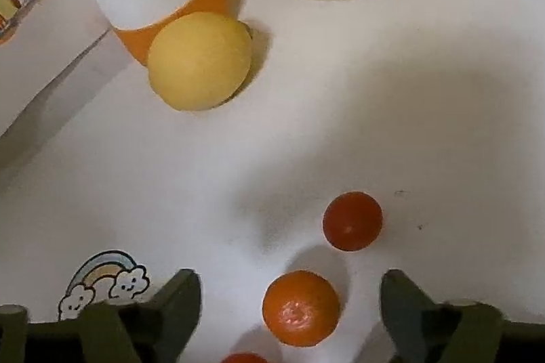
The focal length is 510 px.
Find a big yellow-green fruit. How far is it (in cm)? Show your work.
Pixel: (202, 57)
Opposite edges: (147, 61), (251, 61)
Size in the image = 251 - 147 = 104 px
Physical size: about 6.1 cm
Depth = focal length * physical size / size in the image = 510 * 6.1 / 104 = 29.9 cm
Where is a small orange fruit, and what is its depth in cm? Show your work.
Pixel: (300, 308)
Opposite edges: (270, 331), (331, 286)
Size in the image = sqrt((331 - 270)^2 + (331 - 286)^2) = 76 px
Physical size: about 2.9 cm
Depth = focal length * physical size / size in the image = 510 * 2.9 / 76 = 19.5 cm
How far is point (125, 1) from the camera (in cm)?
28.6
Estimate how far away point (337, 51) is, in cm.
30.0
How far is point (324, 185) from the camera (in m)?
0.244
